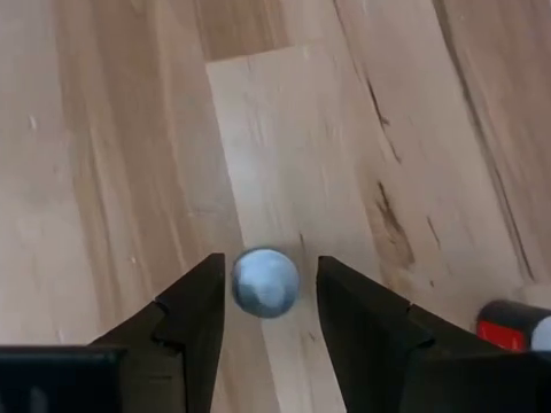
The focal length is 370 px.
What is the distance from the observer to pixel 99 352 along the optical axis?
35mm

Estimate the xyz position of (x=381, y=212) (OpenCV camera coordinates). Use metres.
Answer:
(0.037, 0.002, 0.134)

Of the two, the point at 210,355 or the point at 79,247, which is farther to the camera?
the point at 79,247

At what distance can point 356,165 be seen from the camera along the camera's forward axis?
13.5 cm

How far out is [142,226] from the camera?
125mm

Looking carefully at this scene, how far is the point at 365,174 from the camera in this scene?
13.5 centimetres

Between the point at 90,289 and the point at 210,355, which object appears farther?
the point at 90,289

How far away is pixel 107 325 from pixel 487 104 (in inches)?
6.15

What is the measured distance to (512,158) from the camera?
0.463 feet

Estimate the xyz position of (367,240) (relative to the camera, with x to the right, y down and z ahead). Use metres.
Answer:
(0.032, 0.012, 0.132)

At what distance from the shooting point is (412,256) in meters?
0.133

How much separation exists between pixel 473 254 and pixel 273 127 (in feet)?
0.273

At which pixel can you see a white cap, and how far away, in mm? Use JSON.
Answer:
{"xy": [264, 281], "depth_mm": 100}

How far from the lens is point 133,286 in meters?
0.122

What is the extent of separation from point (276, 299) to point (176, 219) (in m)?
0.047

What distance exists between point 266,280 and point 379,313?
0.121 feet

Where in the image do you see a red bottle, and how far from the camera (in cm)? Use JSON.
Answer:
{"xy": [538, 333], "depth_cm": 10.9}

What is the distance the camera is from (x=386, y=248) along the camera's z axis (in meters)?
0.133

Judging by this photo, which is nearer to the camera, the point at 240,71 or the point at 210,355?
the point at 210,355
